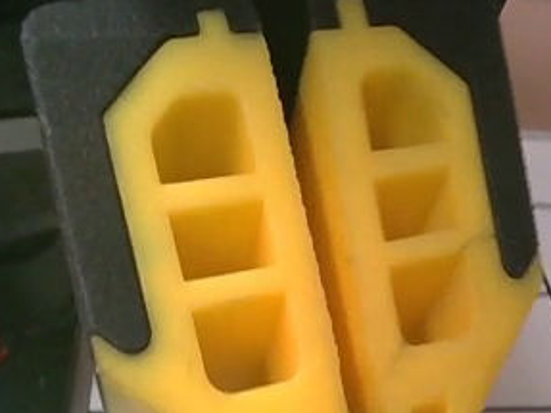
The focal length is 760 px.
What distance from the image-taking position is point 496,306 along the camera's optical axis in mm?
90

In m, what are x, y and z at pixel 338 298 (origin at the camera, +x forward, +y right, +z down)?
(0.091, 0.008, 0.011)

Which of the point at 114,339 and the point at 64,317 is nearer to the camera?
the point at 114,339

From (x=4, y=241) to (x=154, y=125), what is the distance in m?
0.294

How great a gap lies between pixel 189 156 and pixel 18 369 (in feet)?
1.172

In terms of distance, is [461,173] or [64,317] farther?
[64,317]

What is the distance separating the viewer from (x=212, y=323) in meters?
0.085

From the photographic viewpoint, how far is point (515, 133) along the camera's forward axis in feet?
0.316

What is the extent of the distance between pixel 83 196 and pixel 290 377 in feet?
0.097

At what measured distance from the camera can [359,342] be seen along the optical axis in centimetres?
8.7

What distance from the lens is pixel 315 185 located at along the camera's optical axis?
9.4cm

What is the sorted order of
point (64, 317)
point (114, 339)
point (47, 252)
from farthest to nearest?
point (64, 317) > point (47, 252) > point (114, 339)

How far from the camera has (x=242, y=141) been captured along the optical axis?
91 mm

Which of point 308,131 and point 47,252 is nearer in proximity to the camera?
point 308,131

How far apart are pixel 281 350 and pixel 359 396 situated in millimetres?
11

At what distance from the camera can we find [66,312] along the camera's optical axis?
0.428m

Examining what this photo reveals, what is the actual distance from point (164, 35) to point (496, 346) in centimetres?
5.2

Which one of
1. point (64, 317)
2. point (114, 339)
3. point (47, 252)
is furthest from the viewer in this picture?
point (64, 317)

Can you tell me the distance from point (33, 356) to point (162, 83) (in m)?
0.367

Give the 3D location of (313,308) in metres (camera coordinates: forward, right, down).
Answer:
(0.085, 0.004, 0.011)

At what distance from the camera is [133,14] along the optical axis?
90 millimetres

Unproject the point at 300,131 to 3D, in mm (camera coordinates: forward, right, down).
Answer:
(98, 3, -9)

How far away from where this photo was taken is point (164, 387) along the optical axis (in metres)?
0.079
